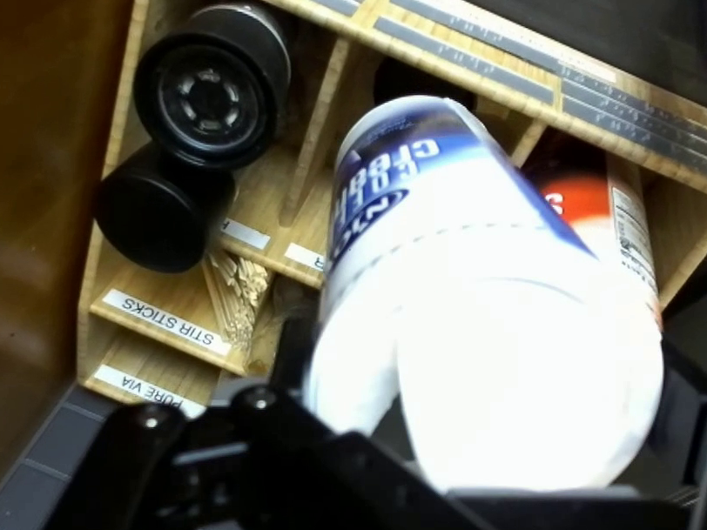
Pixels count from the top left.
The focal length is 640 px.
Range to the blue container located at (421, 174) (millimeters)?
184
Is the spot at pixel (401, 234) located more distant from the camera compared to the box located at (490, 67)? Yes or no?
No
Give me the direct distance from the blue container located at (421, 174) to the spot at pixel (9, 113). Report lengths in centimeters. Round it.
17
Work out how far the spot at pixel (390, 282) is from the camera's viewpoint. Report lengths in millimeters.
140
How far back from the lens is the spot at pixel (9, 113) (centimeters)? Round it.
26
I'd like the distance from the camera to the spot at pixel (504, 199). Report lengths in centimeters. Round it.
16
